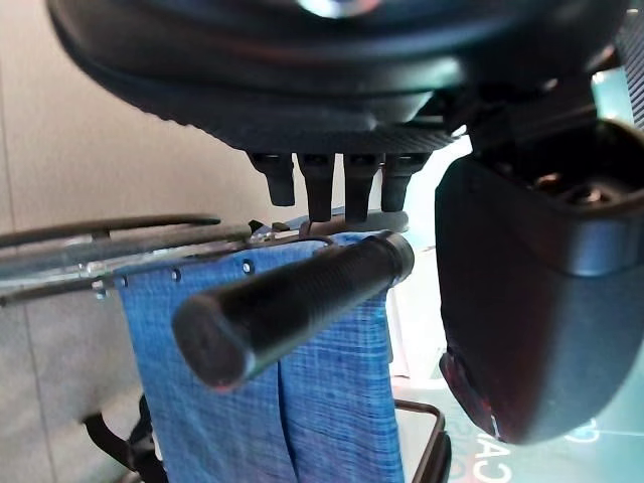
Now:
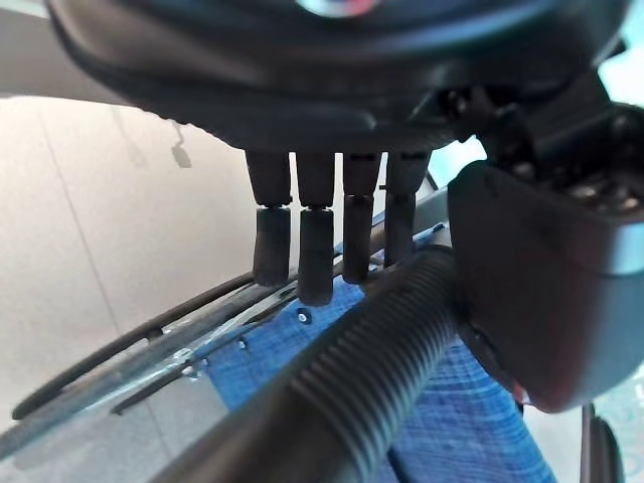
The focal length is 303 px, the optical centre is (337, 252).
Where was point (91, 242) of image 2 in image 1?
[8, 130]
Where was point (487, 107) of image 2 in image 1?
on the gripper
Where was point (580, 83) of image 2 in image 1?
on the gripper
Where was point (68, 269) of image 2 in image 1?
out of view
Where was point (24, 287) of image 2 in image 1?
out of view
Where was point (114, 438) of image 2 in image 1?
out of view
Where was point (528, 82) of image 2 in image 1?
on the gripper
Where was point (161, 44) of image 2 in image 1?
on the gripper
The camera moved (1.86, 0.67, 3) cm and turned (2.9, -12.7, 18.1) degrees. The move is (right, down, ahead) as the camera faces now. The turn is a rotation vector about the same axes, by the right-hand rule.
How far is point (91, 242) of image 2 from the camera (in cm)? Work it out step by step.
Same point in image 1: (8, 130)
Lens distortion: too large to triangulate
Estimated depth ≈ 64.9 cm
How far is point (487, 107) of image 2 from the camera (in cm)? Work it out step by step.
Same point in image 1: it moves with the camera, so can't triangulate
Estimated depth ≈ 5.6 cm
